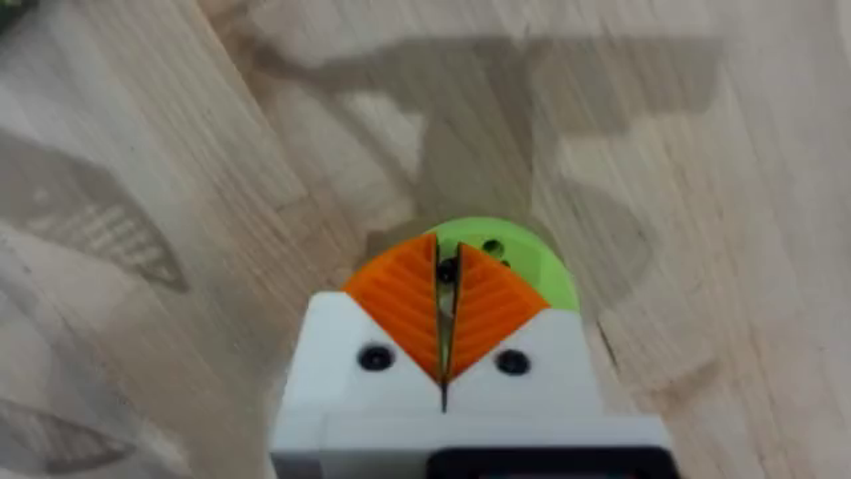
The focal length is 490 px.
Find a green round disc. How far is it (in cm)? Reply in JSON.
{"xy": [533, 260], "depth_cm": 20.3}
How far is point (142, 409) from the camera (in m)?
0.25
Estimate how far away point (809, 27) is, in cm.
20.7
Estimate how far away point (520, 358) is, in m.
0.14
